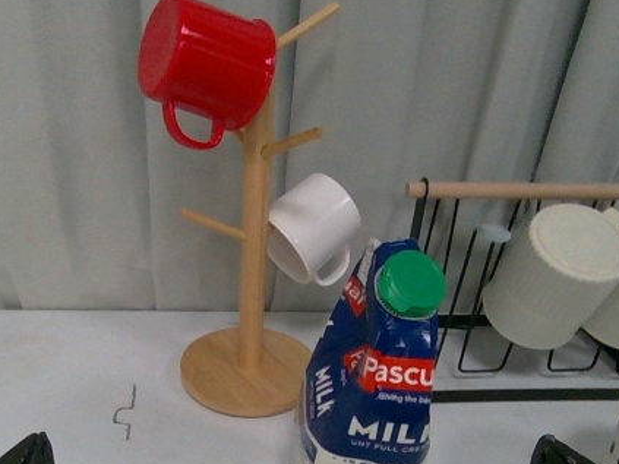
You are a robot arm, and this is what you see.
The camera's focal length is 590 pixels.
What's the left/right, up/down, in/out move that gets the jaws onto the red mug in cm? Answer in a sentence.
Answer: Shift 2.1 cm to the left, 2.6 cm up and 30.9 cm forward.
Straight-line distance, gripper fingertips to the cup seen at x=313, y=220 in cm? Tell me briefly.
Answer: 38.1 cm away.
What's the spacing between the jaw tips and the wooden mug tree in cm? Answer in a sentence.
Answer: The gap is 42.5 cm.
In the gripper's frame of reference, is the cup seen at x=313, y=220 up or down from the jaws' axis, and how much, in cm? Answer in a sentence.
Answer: The gripper's vertical error to the cup seen at x=313, y=220, expressed in its own frame, is 9.7 cm down.
